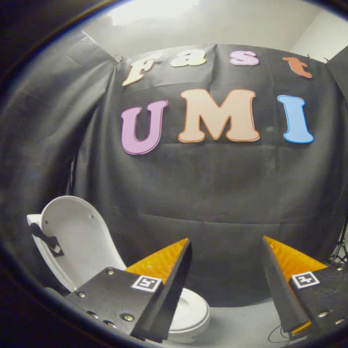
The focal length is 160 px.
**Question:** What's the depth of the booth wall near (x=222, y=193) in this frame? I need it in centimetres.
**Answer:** Approximately 63.4 centimetres.

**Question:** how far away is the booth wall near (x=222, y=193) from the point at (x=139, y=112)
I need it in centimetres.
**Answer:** Approximately 67.4 centimetres.

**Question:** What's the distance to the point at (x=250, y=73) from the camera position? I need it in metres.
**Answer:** Approximately 0.649 metres.

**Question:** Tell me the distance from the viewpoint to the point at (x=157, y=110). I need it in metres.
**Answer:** Approximately 0.780 metres.

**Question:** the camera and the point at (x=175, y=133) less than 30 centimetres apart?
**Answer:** No.

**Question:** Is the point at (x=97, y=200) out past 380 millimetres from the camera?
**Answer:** Yes.

